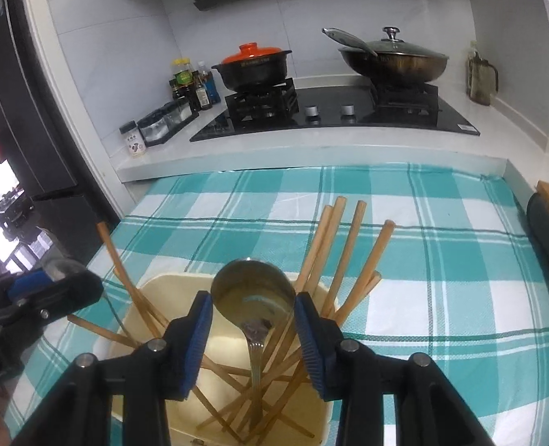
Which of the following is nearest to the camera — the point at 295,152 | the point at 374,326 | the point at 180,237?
the point at 374,326

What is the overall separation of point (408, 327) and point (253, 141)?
0.47 metres

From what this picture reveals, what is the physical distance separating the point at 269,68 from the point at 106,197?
0.63 meters

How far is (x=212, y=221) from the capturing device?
0.44 meters

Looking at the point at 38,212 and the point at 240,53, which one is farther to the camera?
the point at 38,212

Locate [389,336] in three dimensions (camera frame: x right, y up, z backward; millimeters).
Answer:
(129, -121, -233)

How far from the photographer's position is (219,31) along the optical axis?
31.20 inches

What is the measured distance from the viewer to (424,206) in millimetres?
364

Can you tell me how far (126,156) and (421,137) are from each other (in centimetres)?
82.5

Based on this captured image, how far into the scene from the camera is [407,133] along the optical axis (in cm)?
45.2

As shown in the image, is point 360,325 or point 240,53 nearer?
point 360,325

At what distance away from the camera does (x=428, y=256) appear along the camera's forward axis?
29.5cm

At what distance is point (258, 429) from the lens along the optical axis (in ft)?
0.56

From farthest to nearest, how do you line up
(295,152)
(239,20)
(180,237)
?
1. (239,20)
2. (295,152)
3. (180,237)

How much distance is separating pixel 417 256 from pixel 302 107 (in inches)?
20.77

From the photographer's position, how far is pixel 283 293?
11.2cm

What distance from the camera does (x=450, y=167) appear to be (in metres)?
0.40

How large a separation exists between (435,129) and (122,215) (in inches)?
35.82

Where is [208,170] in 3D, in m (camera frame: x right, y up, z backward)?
(-0.157, 0.127, -0.574)

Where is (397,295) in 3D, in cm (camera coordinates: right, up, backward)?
(15.1, -8.5, -26.7)

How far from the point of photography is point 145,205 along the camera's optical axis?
1.780 ft

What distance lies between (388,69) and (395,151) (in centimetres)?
24.2
